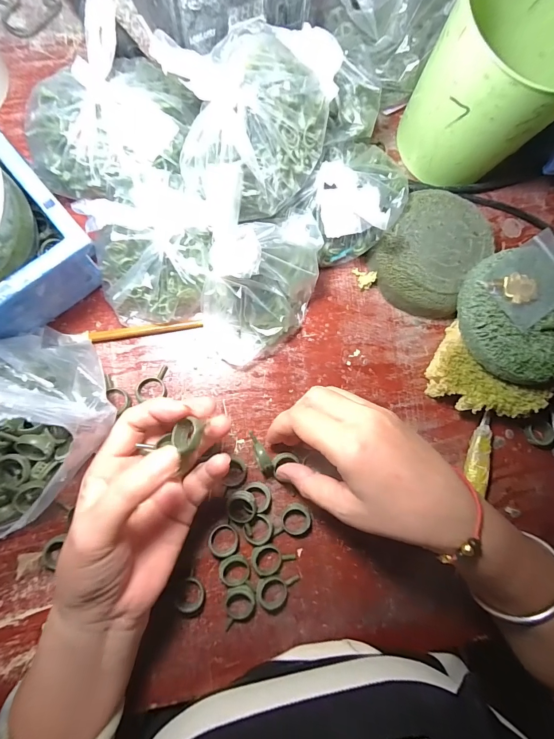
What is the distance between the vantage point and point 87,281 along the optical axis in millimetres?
274

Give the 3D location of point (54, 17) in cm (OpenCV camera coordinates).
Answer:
(-19.6, -31.0, 31.2)

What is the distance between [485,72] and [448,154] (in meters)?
0.068

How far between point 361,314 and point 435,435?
0.415 ft

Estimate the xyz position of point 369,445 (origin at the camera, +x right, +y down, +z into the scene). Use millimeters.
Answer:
(56, 46, 214)

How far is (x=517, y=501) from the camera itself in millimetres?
317

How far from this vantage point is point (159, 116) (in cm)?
26.5

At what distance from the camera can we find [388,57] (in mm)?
307

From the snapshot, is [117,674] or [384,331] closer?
[117,674]

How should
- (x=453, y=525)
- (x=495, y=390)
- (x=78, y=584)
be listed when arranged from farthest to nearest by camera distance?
1. (x=495, y=390)
2. (x=453, y=525)
3. (x=78, y=584)

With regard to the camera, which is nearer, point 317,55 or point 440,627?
point 317,55

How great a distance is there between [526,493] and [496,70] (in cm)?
32.7

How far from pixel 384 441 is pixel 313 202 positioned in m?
0.191

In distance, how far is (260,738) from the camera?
0.174 m

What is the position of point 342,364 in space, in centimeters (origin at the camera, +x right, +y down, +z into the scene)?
(5.8, -0.4, 31.2)

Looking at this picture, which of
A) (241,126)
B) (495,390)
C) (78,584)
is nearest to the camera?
(78,584)

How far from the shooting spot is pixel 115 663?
0.706 feet

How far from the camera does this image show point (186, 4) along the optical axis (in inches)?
9.59

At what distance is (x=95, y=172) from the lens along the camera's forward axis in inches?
10.32

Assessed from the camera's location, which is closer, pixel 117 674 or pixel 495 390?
pixel 117 674

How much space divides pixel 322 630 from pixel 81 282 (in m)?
0.334

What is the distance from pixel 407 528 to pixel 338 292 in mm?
197

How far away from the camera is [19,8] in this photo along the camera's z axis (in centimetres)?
31.0
